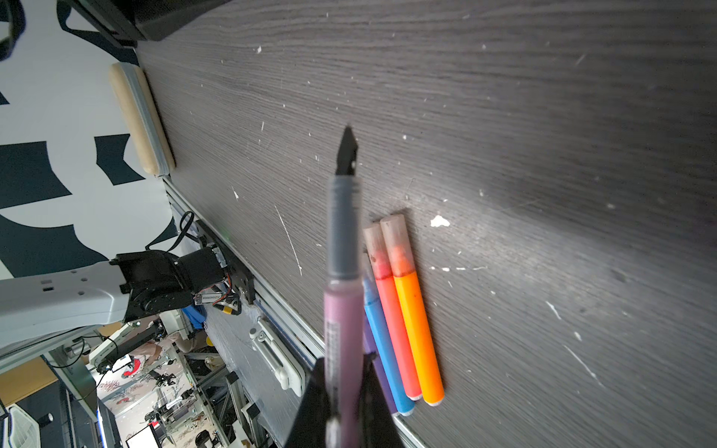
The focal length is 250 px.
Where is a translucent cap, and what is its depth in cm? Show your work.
Position in the image: (392, 223)
Edge pixels: (390, 215), (405, 274)
Size in the image = sqrt((405 - 390)^2 + (274 - 215)^2) = 61 px
True size ≈ 3.7 cm
Depth = focal length * true size / size in the image = 250 * 3.7 / 61 = 15.2 cm
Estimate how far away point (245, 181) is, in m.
0.303
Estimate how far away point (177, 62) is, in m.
0.331
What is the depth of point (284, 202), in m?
0.257
